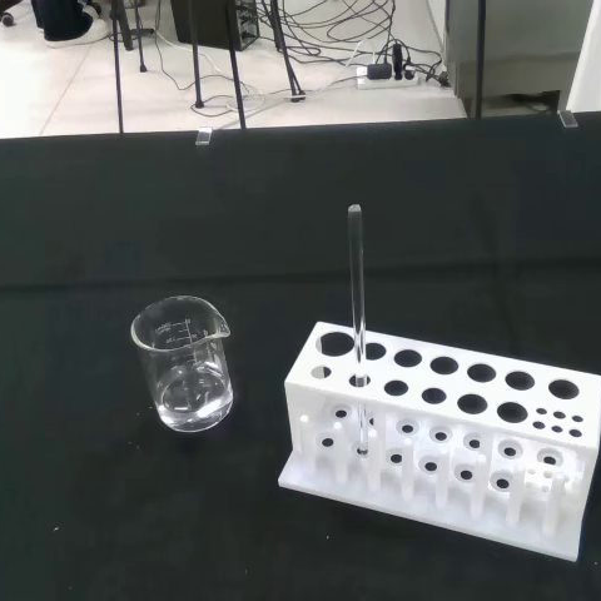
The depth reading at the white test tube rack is 541 mm.
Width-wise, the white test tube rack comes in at 132 mm.
